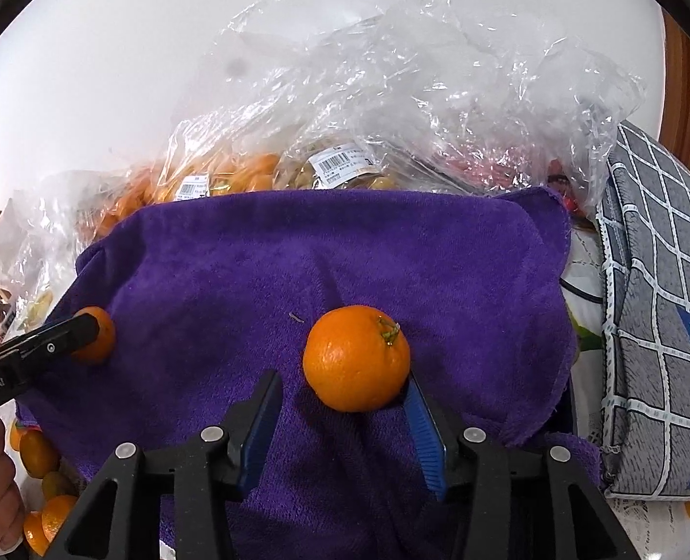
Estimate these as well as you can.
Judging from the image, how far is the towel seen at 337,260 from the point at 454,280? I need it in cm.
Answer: The straight-line distance between the towel seen at 337,260 and the point at 454,280 is 7.3 centimeters.
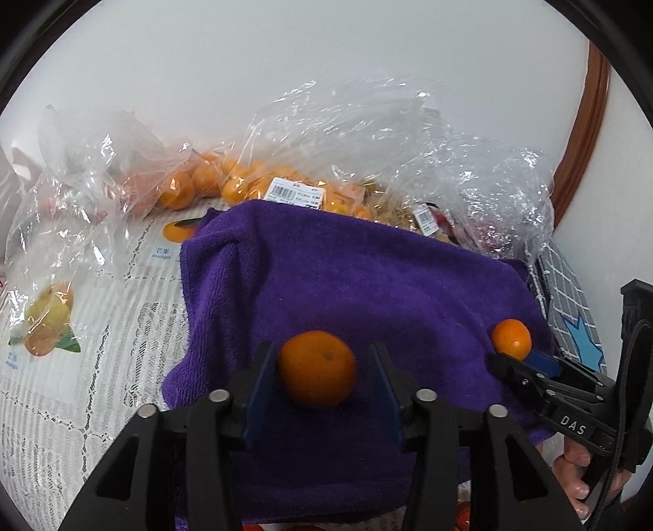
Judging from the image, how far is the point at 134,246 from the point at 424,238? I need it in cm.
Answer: The straight-line distance between the point at 134,246 and the point at 424,238 is 27.3 centimeters.
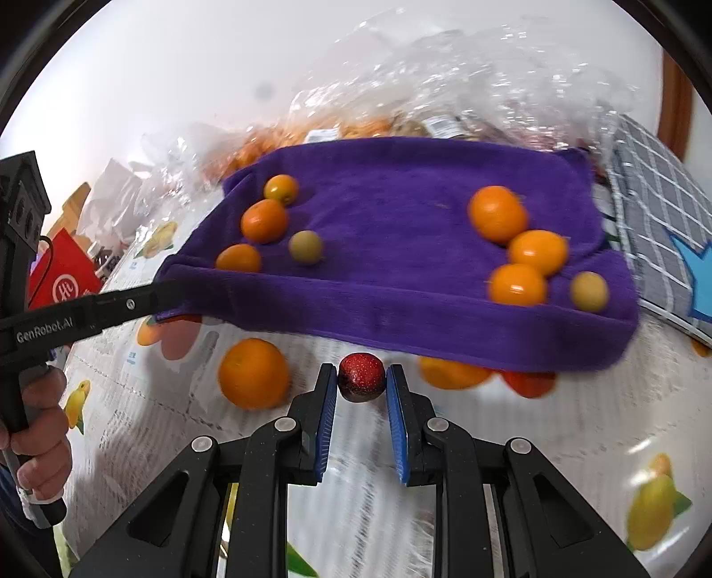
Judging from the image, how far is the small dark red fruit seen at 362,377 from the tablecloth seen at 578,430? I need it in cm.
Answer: The straight-line distance between the small dark red fruit seen at 362,377 and the tablecloth seen at 578,430 is 12.2 centimeters.
